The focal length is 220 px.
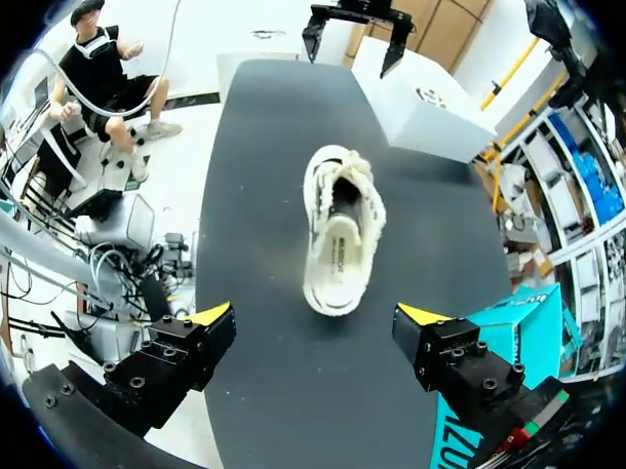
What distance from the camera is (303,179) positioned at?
0.36 m

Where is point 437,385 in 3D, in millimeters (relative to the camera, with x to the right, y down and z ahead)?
(44, 55, 54)

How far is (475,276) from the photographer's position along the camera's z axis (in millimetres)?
355

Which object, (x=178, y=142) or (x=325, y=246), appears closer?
(x=325, y=246)

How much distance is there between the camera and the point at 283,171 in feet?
1.16

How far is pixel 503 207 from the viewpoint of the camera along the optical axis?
1.51 metres

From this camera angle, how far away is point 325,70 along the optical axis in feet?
1.71

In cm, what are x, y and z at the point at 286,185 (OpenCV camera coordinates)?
(-4.3, -8.0, 34.5)

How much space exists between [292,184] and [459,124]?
38.3 cm

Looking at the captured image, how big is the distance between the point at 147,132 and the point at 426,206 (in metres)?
1.75

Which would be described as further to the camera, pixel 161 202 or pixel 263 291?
pixel 161 202

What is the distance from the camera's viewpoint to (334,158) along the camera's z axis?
31.2cm

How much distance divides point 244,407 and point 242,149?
0.42m

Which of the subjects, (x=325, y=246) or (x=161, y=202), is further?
(x=161, y=202)

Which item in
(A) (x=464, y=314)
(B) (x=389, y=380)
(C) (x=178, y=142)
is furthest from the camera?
(C) (x=178, y=142)

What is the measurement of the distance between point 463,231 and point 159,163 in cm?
158.4

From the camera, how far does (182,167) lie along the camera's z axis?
1.12 metres

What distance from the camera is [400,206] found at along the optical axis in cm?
37.5

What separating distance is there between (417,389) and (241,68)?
859mm

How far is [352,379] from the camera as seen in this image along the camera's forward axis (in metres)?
0.25

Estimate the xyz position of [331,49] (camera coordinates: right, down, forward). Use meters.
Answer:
(0.117, -1.208, 1.035)

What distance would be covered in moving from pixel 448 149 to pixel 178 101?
1911mm

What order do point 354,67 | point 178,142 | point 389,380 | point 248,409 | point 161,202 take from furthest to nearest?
point 178,142
point 161,202
point 354,67
point 389,380
point 248,409
